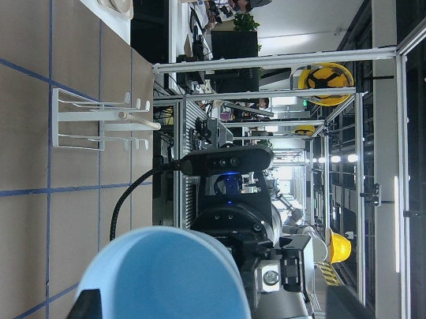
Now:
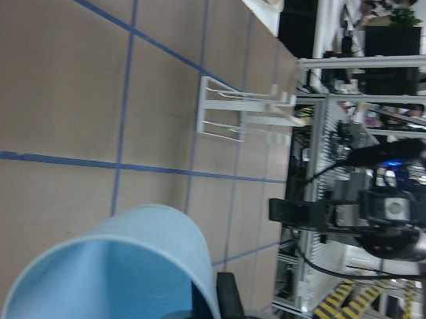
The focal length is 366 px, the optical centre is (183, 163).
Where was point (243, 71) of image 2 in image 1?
[97, 80]
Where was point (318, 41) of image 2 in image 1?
[172, 45]
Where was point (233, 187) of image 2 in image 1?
[99, 197]
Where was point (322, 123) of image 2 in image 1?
[182, 122]
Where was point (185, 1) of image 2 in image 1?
[24, 11]
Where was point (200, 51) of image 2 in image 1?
[47, 63]
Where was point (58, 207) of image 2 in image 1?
out of view
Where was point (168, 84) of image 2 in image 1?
[12, 100]
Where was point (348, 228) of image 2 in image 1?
moved
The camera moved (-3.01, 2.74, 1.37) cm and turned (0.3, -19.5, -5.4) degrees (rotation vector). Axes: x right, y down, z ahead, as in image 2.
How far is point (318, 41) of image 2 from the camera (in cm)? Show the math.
Same point in image 1: (172, 45)
Lens distortion: small
Corrected for the turn = (172, 45) rotated by (-0.3, 19.5, 5.4) degrees = (312, 46)
Parallax in x = 312 - 318 = -6 px, too small to triangulate
Depth by eye ~ 201.5 cm
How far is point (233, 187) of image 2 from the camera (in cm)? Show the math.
Same point in image 1: (99, 197)
Lens distortion: small
Corrected for the turn = (99, 197) rotated by (-0.3, 19.5, 5.4) degrees = (222, 196)
Parallax in x = 222 - 233 = -11 px
Pixels from centre = 222 - 183 = 39 px
Depth = (focal length * move right - pixels from centre * move ahead) / parallax = (366 * (-3.01) - 39 * 1.37) / (-11) = (-1101.66 - 53.43) / (-11) = -1155.09 / (-11) = 105.0 cm
